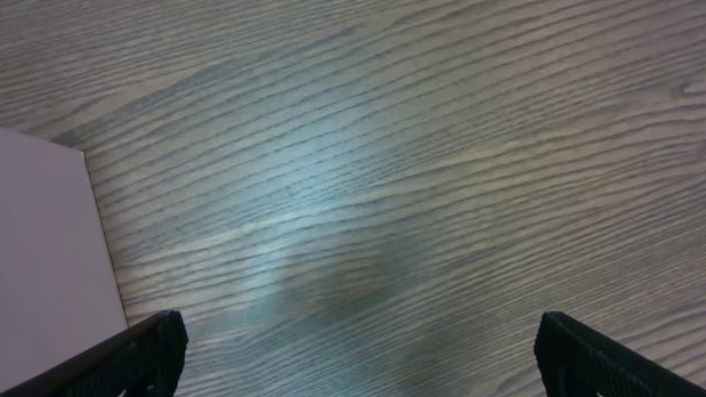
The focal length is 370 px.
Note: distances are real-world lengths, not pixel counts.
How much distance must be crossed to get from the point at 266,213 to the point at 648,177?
29.8cm

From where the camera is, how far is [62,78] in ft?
0.860

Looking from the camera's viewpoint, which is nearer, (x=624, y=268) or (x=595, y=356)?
(x=595, y=356)

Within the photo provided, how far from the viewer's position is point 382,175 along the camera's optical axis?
0.274 m

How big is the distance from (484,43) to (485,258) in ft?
0.544

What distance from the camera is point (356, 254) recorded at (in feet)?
0.879

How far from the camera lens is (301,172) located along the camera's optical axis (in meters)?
0.269

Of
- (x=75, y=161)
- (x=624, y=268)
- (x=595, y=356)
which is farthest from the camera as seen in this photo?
(x=624, y=268)

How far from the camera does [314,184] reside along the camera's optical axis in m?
0.270

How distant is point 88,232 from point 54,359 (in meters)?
0.083

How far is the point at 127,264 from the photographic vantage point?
0.256 metres

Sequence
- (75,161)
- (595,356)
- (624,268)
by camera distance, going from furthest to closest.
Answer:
(624,268) → (75,161) → (595,356)

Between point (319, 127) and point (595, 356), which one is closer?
point (595, 356)

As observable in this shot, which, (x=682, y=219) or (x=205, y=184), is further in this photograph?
(x=682, y=219)

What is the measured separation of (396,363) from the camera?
26.4 cm

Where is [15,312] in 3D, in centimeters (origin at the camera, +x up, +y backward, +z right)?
(-5.3, -17.3, -15.8)

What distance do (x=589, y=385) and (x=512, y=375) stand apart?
0.227m

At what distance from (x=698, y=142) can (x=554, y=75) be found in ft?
0.425

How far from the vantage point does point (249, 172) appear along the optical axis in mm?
267

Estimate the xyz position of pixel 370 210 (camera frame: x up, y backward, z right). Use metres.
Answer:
(-0.009, -0.271, 0.013)

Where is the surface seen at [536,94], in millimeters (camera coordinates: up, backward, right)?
(82, -287, 144)

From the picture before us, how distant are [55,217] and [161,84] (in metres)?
0.113

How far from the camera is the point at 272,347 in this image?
0.849 ft
